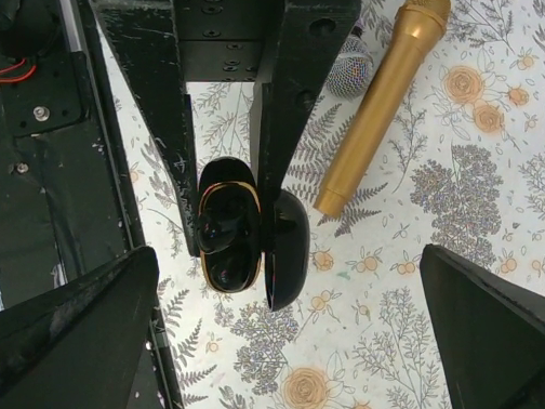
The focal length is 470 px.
Please estimate how far the gold microphone lies ahead of the gripper tips along its pointing axis.
A. 31.5 cm
B. 64.9 cm
Answer:
A
Please say if the gold microphone is on the left or right of the tool.
A. right
B. left
Answer:
A
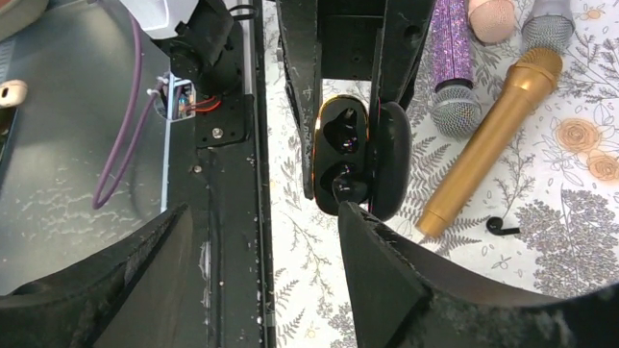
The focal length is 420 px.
Please estimate how far the gold-handled microphone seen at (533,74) lies ahead of the gripper tips along its pointing axis.
A. 43.5 cm
B. 123.2 cm
C. 25.9 cm
D. 73.2 cm
Answer:
C
Please say if the gold-handled microphone is on the left or right of the tool.
A. left
B. right
Answer:
B
